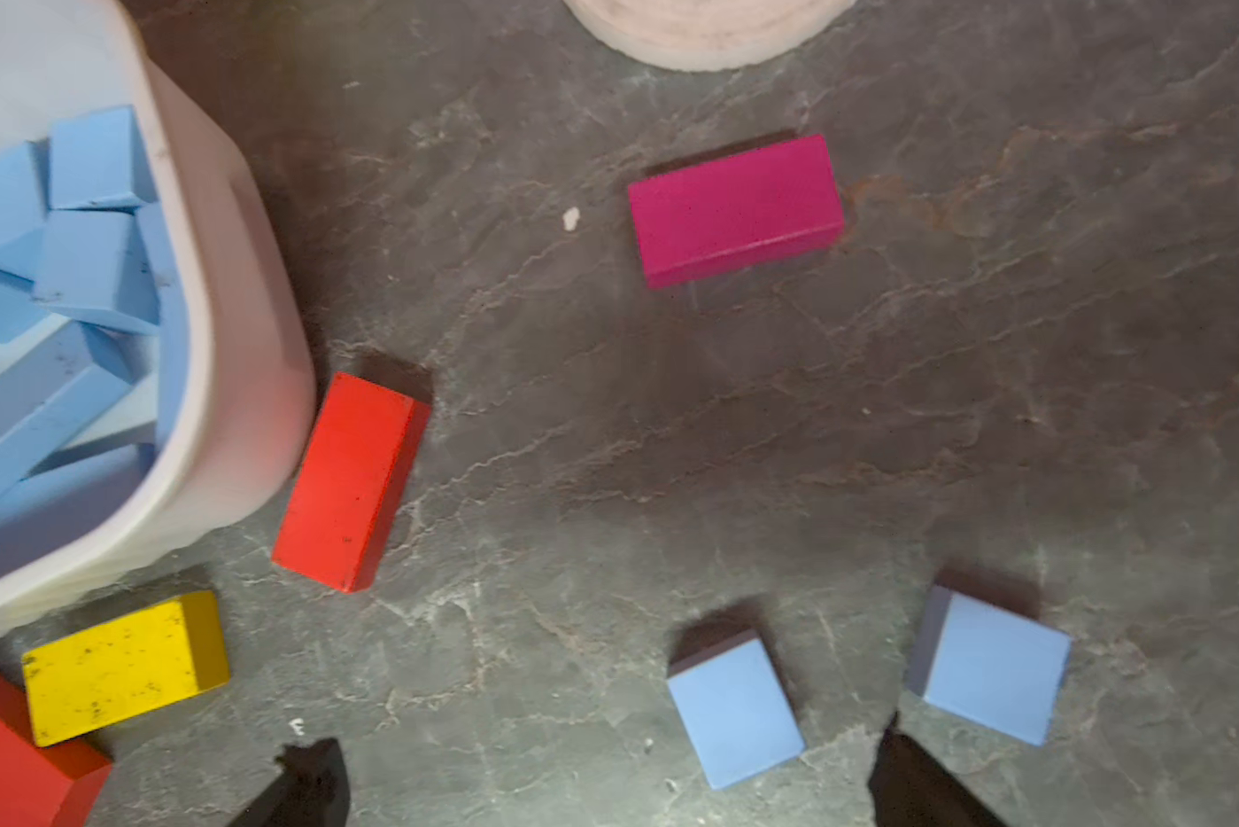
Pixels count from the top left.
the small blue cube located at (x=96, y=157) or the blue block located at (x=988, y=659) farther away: the small blue cube
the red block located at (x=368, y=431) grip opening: 3.2 centimeters
